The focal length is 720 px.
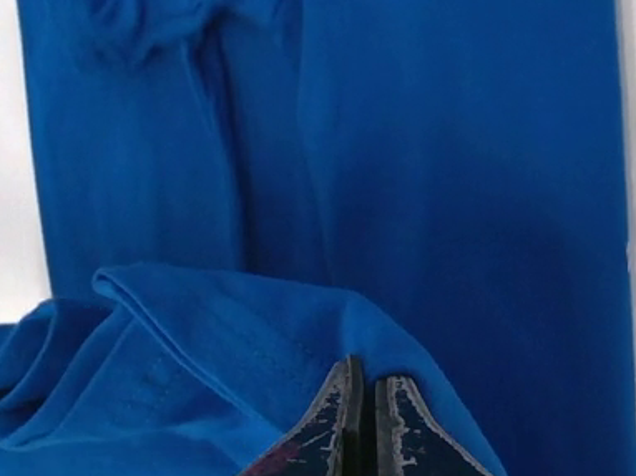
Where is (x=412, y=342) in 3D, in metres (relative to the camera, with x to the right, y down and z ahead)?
(0.020, 0.022, 0.152)

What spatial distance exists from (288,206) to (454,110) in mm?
71

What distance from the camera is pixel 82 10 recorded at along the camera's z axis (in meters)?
0.297

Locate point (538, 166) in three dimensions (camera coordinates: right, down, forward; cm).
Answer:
(6.4, -2.1, 20.5)

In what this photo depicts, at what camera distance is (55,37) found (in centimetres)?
31.4

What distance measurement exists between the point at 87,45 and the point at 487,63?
16.8cm

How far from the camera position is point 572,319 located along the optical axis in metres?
0.204

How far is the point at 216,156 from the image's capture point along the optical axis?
0.272 meters

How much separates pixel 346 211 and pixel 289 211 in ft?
0.079

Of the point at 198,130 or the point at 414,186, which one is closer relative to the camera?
the point at 414,186

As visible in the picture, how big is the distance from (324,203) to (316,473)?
16.6 cm

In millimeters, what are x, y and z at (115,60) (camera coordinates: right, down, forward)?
(-78, -69, 292)

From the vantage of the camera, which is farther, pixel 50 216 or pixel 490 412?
pixel 50 216

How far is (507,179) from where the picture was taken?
211 mm

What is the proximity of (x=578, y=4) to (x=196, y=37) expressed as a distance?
5.42 inches

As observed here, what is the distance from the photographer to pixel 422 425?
103 mm

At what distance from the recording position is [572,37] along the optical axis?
0.644ft

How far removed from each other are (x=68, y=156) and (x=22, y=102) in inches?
1.61

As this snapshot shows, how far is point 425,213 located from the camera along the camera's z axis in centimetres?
22.6

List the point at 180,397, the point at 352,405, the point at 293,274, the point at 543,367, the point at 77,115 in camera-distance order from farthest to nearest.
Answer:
the point at 77,115 → the point at 293,274 → the point at 543,367 → the point at 180,397 → the point at 352,405

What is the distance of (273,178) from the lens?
26.0 cm

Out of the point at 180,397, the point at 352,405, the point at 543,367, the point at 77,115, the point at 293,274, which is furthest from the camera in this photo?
the point at 77,115

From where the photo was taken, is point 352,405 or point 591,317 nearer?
point 352,405
